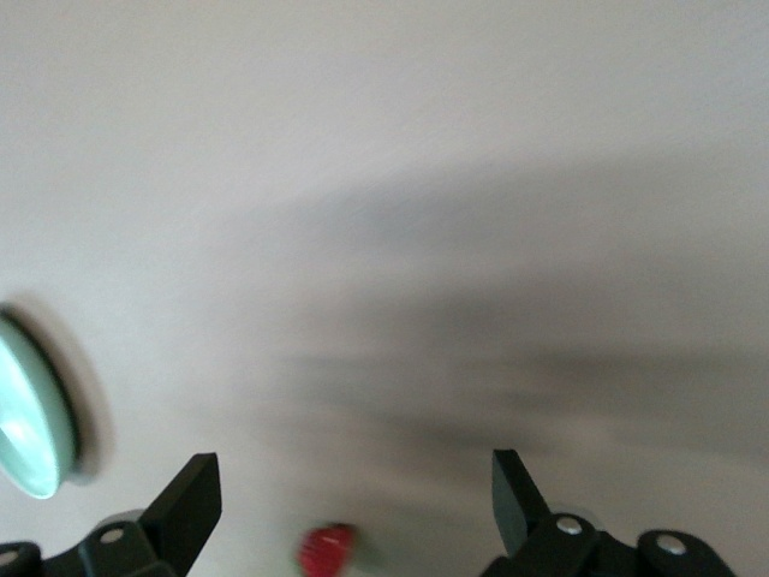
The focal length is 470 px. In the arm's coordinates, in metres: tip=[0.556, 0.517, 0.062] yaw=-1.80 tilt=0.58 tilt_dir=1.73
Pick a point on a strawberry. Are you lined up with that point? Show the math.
Strawberry: pixel (327, 549)
Where the gripper would land: (430, 384)
Gap right in the image ≈ -0.053 m
Gap up in the image ≈ -0.112 m
Image right, in the arm's axes = (cos(yaw), sin(yaw)) = (cos(-1.80), sin(-1.80)) = (-0.227, -0.974)
Image up, in the arm's axes = (-sin(yaw), cos(yaw)) = (0.974, -0.227)
Move = gap right × image right + gap up × image up = -0.053 × (-0.227, -0.974) + (-0.112) × (0.974, -0.227) = (-0.097, 0.077) m
Target = tip + move = (0.556, 0.517) + (-0.097, 0.077) = (0.459, 0.594) m
Distance to move = √((-0.097)² + 0.077²) = 0.124 m
Lined up (within 0.02 m)? 0.124 ≥ 0.02, so no
